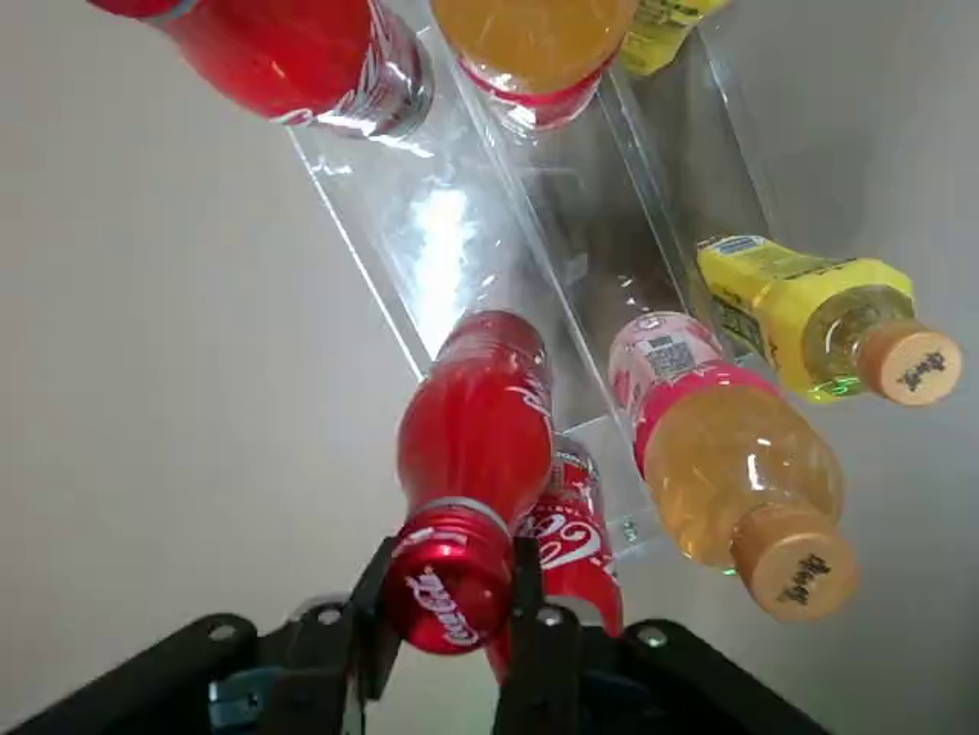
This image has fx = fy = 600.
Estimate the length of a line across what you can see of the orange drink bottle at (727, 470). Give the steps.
True span ≈ 6.8 cm
Edges: (667, 531), (791, 406)
Apparent span = √((791 − 667)² + (531 − 406)²) = 176 px
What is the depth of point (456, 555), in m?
0.123
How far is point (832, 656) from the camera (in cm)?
51.8
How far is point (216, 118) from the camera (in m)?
0.419
